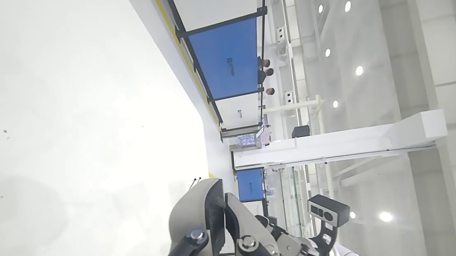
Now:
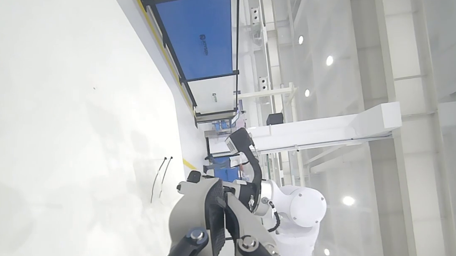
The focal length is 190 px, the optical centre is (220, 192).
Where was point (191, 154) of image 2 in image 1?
[216, 167]
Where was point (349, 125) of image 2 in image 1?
[384, 136]
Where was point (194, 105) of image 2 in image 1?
[220, 122]
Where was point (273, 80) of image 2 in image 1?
[299, 93]
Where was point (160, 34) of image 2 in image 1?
[191, 61]
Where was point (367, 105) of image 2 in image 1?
[404, 114]
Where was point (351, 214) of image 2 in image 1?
[389, 232]
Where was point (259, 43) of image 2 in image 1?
[284, 59]
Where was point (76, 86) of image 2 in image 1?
[128, 126]
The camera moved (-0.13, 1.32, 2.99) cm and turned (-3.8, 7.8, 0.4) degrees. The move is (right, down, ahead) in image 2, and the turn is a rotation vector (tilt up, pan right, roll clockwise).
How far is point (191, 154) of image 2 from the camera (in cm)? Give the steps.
Same point in image 1: (216, 167)
Lens distortion: small
Corrected for the turn = (216, 167) rotated by (3.8, -7.8, -0.4) degrees = (189, 154)
Parallax in x = 189 - 191 = -2 px, too small to triangulate
Depth by eye ≈ 301.6 cm
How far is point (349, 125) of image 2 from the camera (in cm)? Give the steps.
Same point in image 1: (384, 136)
Lens distortion: small
Corrected for the turn = (384, 136) rotated by (3.8, -7.8, -0.4) degrees = (346, 127)
Parallax in x = 346 - 349 = -3 px, too small to triangulate
Depth by eye ≈ 275.2 cm
